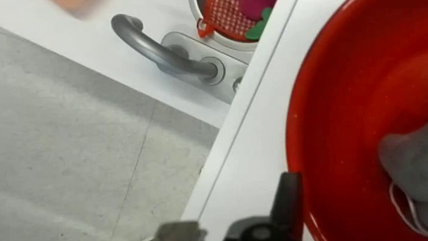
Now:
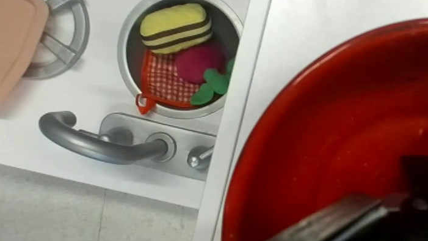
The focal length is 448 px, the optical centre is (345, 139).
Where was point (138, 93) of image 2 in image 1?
[200, 18]
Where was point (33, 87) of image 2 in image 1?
out of view
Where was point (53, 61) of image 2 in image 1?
out of view
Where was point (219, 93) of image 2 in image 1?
hidden
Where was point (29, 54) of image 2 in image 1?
out of view
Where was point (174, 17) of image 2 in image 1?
out of view
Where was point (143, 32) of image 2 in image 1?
out of view
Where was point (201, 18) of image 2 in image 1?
out of view
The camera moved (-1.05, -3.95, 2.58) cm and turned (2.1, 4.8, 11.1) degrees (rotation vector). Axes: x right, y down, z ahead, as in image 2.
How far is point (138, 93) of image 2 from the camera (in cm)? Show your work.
In image 1: (200, 18)
Lens distortion: small
With the camera's turn undone = (200, 18) rotated by (-2.1, -4.8, -11.1) degrees = (139, 66)
Disparity in y = 66 - 93 = -27 px
Pixels from centre = 66 - 139 = -73 px
Depth = (focal length · move down - pixels from centre · move ahead) / disparity = (448 · (-3.95) - (-73) · 2.58) / (-27) = (-1769.6 - (-188.34)) / (-27) = -1581.26 / (-27) = 58.6 cm
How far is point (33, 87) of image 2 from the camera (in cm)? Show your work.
In image 1: out of view, so can't triangulate
Depth ≈ 56.7 cm
